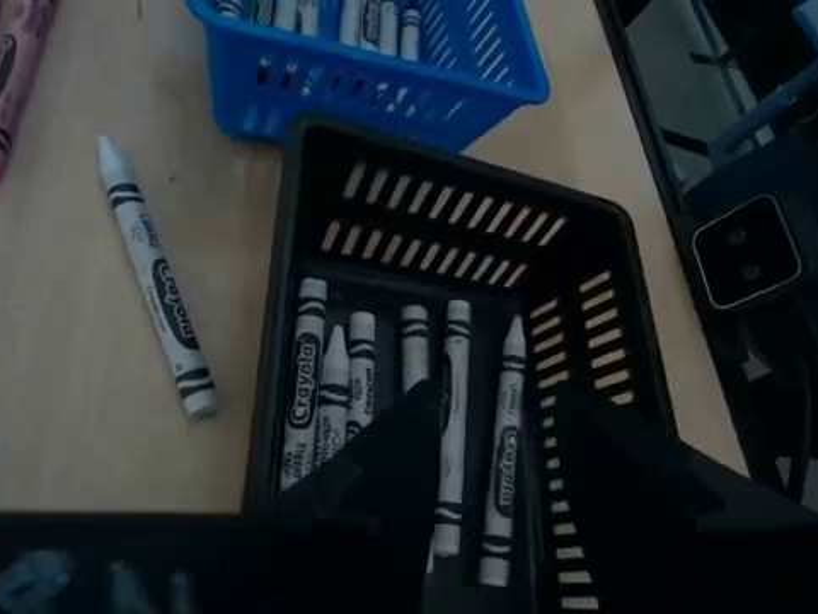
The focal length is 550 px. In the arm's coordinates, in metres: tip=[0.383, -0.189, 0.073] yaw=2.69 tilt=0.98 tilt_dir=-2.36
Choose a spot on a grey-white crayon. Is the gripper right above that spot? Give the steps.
Grey-white crayon: pixel (299, 457)
Spot straight below the gripper: (378, 489)
Offset right in the image ≈ -0.025 m
Offset up in the image ≈ 0.004 m
Image right, in the arm's axes = (cos(yaw), sin(yaw)) = (cos(2.69), sin(2.69)) = (-0.900, 0.436)
Image up, in the arm's axes = (-sin(yaw), cos(yaw)) = (-0.436, -0.900)
Move = offset right × image right + offset up × image up = -0.025 × (-0.900, 0.436) + 0.004 × (-0.436, -0.900) = (0.021, -0.015) m
Goal = tip + move = (0.383, -0.189) + (0.021, -0.015) = (0.404, -0.204) m
Length of the move = √(0.021² + (-0.015)²) = 0.026 m
Lined up (within 0.02 m)? 0.026 ≥ 0.02, so no
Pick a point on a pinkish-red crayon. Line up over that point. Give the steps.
Pinkish-red crayon: pixel (17, 52)
Spot straight below the gripper: (378, 489)
Offset right in the image ≈ -0.129 m
Offset up in the image ≈ 0.115 m
Image right, in the arm's axes = (cos(yaw), sin(yaw)) = (cos(2.69), sin(2.69)) = (-0.900, 0.436)
Image up, in the arm's axes = (-sin(yaw), cos(yaw)) = (-0.436, -0.900)
Move = offset right × image right + offset up × image up = -0.129 × (-0.900, 0.436) + 0.115 × (-0.436, -0.900) = (0.066, -0.160) m
Goal = tip + move = (0.383, -0.189) + (0.066, -0.160) = (0.449, -0.349) m
Length of the move = √(0.066² + (-0.160)²) = 0.173 m
Lined up to begin with (within 0.02 m)? 0.173 ≥ 0.02, so no
